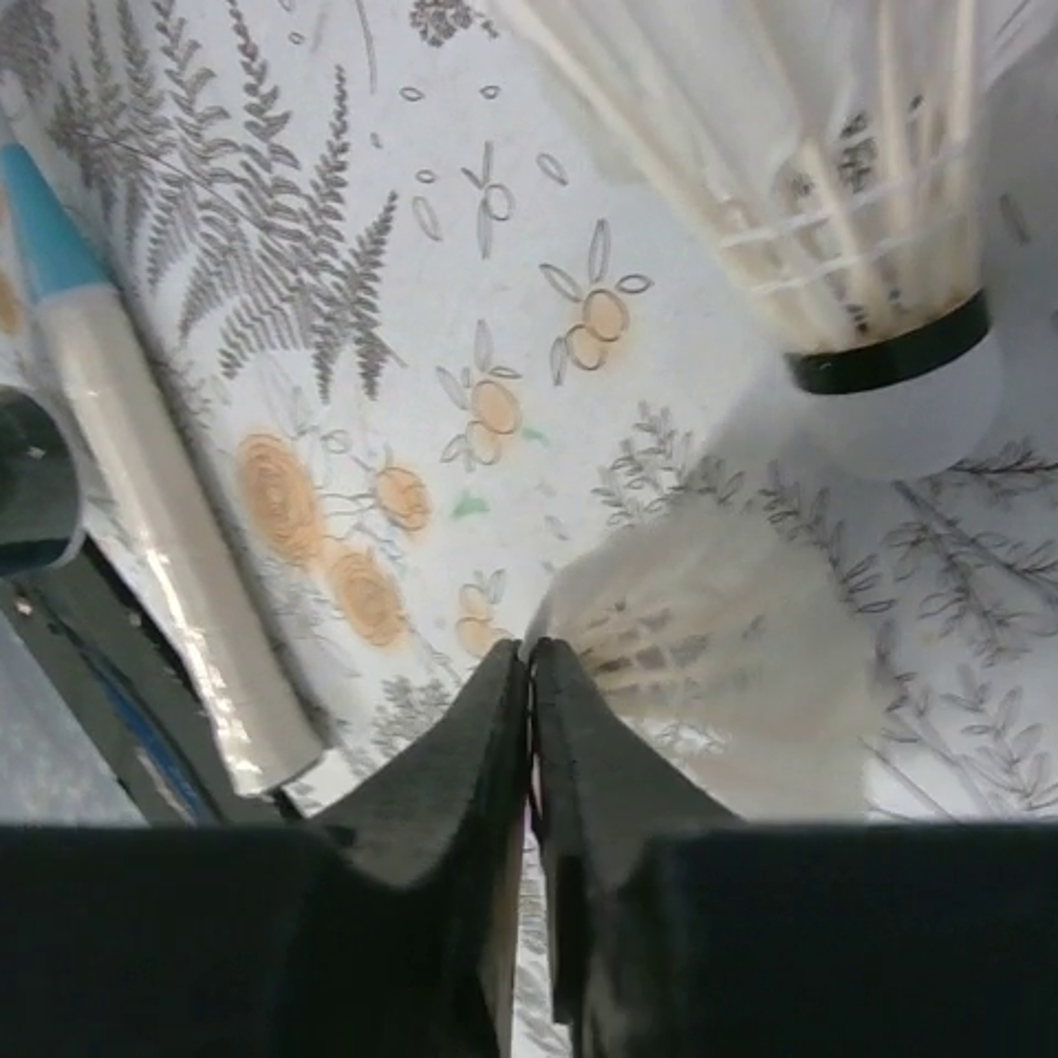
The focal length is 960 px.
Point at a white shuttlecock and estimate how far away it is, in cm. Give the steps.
Pixel: (719, 640)
Edges: (611, 538), (865, 763)
Apparent size = sqrt((865 - 611)^2 + (763 - 538)^2) = 339 px
Real size: about 6.3 cm
Distance from the camera = focal length * real size / apparent size = 960 * 6.3 / 339 = 17.8 cm
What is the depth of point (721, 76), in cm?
9.8
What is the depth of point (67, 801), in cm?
53.2
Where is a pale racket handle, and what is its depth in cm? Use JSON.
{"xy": [157, 508], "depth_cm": 28.3}
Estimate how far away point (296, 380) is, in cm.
24.7
